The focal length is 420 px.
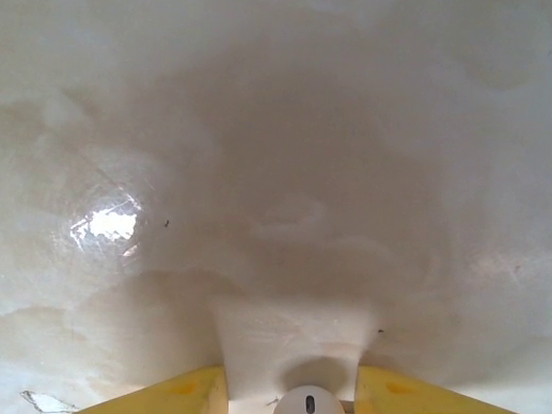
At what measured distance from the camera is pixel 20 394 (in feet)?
0.307

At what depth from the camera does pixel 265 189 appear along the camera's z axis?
0.068 m

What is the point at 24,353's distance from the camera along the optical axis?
0.087 metres

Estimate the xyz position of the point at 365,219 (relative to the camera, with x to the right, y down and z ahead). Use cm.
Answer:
(1.5, 0.2, 7.0)

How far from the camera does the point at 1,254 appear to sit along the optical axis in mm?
76

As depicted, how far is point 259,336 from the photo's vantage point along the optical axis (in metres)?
0.083

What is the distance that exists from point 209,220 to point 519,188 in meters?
0.051

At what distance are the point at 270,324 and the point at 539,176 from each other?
0.054 metres

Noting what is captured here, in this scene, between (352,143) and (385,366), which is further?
(385,366)

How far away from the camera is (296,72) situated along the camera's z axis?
59mm

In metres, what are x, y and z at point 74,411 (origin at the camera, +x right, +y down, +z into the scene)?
(-0.047, 0.048, 0.096)

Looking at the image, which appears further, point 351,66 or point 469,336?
point 469,336

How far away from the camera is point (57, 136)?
0.213 feet

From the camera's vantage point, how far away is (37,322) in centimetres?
8.3

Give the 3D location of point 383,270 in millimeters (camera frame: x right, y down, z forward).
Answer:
(19, 11, 75)

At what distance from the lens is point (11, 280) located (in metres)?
0.078

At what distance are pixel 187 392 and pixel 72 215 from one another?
0.038m

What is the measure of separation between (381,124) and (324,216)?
17 millimetres

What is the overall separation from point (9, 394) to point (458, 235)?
0.102 m

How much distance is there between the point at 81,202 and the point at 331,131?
4.2 centimetres

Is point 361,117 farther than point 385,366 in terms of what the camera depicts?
No
